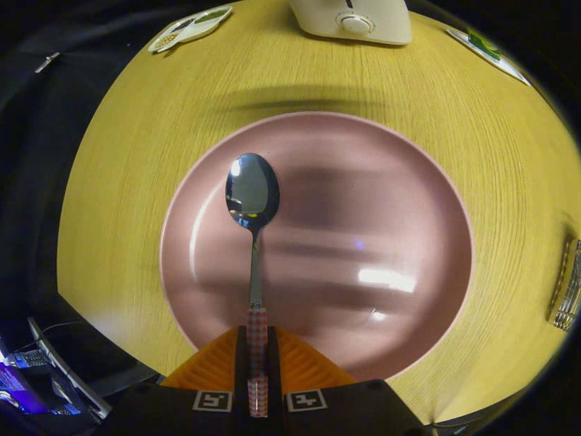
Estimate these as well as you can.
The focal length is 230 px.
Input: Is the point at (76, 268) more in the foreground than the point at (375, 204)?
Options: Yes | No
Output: No
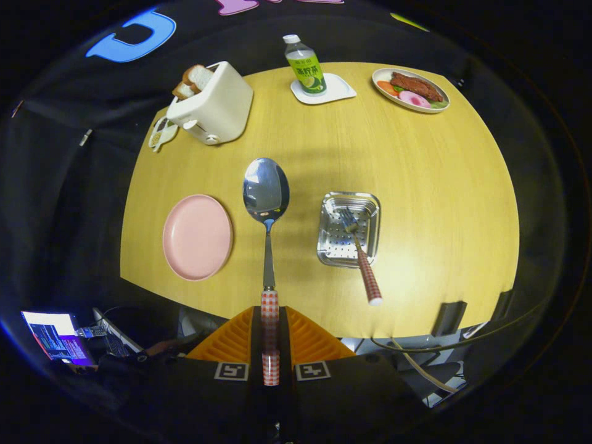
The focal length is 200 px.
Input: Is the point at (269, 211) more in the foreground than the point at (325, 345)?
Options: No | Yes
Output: No
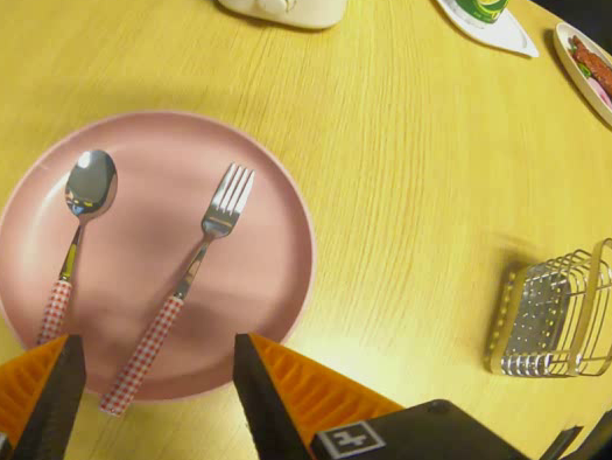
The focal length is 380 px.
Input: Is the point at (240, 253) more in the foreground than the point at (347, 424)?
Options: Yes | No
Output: No
